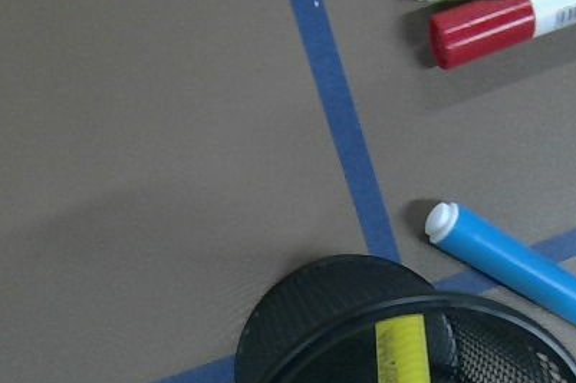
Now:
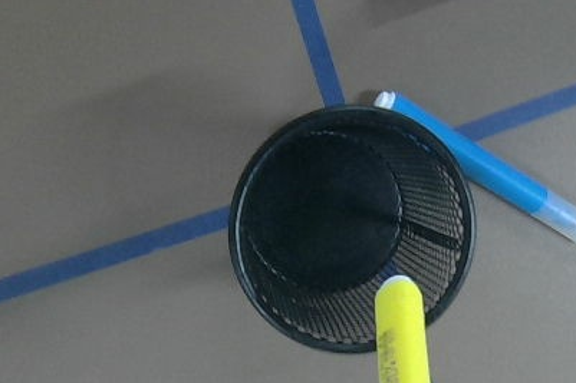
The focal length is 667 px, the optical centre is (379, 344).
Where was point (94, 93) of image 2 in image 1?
[37, 214]
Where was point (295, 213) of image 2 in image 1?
[318, 368]
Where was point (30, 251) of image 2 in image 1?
out of view
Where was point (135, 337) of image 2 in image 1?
out of view
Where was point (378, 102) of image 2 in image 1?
[434, 220]
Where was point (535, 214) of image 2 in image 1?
out of view
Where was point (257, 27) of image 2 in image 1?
[267, 120]
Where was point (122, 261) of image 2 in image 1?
out of view
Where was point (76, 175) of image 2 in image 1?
[13, 325]
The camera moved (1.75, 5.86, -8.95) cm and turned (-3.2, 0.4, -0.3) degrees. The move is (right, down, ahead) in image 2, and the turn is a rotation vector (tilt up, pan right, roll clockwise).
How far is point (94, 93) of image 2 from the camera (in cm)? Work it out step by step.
Same point in image 1: (37, 214)
Lens distortion: small
Without the rotation = (37, 214) rotated by (3.2, -0.4, 0.3) degrees = (27, 172)
Parallax in y = 172 - 93 = 79 px
Pixels from centre = 172 - 344 = -172 px
Depth = (focal length * move down - pixels from centre * move ahead) / parallax = (667 * 5.86 - (-172) * (-8.95)) / 79 = (3908.62 - 1539.4) / 79 = 2369.22 / 79 = 30.0 cm
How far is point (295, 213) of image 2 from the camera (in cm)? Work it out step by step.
Same point in image 1: (318, 368)
Lens distortion: small
Without the rotation = (318, 368) rotated by (3.2, -0.4, 0.3) degrees = (313, 330)
Parallax in y = 330 - 213 = 117 px
Pixels from centre = 330 - 344 = -14 px
Depth = (focal length * move down - pixels from centre * move ahead) / parallax = (667 * 5.86 - (-14) * (-8.95)) / 117 = (3908.62 - 125.3) / 117 = 3783.32 / 117 = 32.3 cm
